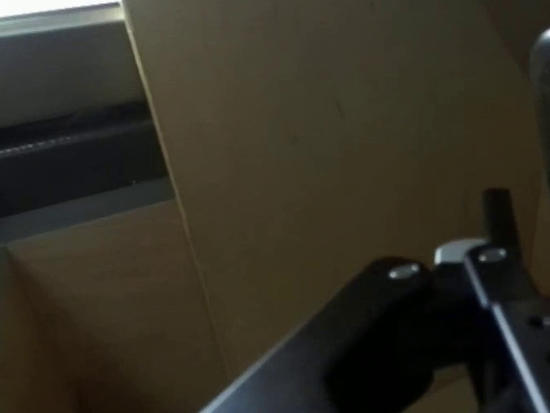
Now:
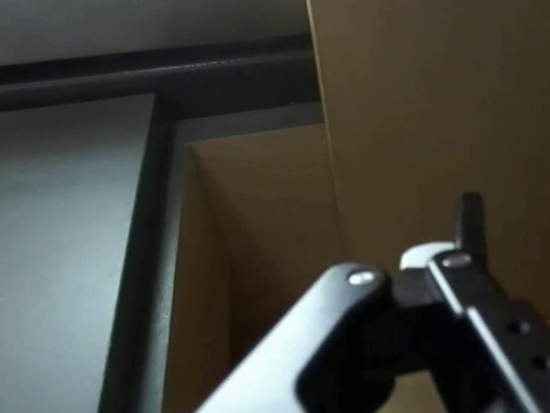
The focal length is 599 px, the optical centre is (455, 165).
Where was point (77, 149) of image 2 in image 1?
out of view
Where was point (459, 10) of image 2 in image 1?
[312, 51]
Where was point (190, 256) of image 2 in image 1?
[11, 380]
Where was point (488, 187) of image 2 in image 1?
[372, 243]
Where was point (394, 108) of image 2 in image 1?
[255, 168]
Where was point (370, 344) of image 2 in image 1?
on the gripper
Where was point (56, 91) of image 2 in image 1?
out of view
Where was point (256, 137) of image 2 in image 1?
[91, 225]
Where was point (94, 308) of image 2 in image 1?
out of view
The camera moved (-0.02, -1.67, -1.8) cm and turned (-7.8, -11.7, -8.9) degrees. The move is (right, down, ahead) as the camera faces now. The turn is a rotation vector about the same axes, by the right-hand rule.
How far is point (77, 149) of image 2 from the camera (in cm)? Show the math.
In image 1: out of view, so can't triangulate
Depth by eye ≈ 25.6 cm
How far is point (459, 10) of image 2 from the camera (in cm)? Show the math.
In image 1: (312, 51)
Lens distortion: small
Corrected for the turn = (312, 51) rotated by (7.8, 11.7, 8.9) degrees = (460, -44)
Parallax in y = -44 − 10 = -54 px
Pixels from centre = -44 − 165 = -209 px
Depth = (focal length × move down − pixels from centre × move ahead) ÷ parallax = (599 × (-1.67) − (-209) × (-1.8)) ÷ (-54) = (-1000.33 − 376.2) ÷ (-54) = -1376.53 ÷ (-54) = 25.5 cm
